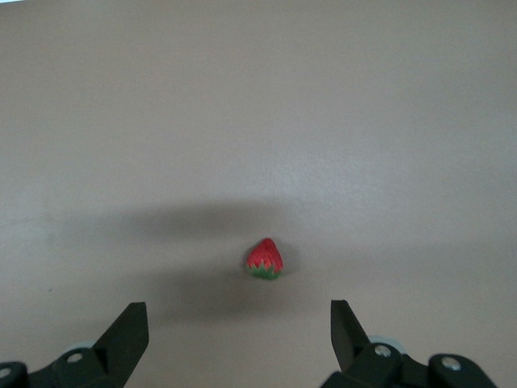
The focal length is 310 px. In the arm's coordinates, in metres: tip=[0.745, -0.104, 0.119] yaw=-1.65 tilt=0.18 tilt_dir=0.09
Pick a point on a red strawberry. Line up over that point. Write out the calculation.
Red strawberry: pixel (264, 263)
Spot straight below the gripper: (251, 268)
Gap right in the picture ~ 0.012 m
Gap up in the picture ~ 0.005 m
Picture right, in the arm's axes = (cos(yaw), sin(yaw)) = (cos(-1.65), sin(-1.65)) = (-0.079, -0.997)
Picture up, in the arm's axes = (-sin(yaw), cos(yaw)) = (0.997, -0.079)
Move = gap right * picture right + gap up * picture up = 0.012 * (-0.079, -0.997) + 0.005 * (0.997, -0.079) = (0.004, -0.012) m
Target = tip + move = (0.745, -0.104) + (0.004, -0.012) = (0.749, -0.116) m
Length of the move = sqrt(0.004**2 + (-0.012)**2) = 0.013 m
Lined up before moving (within 0.02 m)? 0.013 < 0.02, so yes
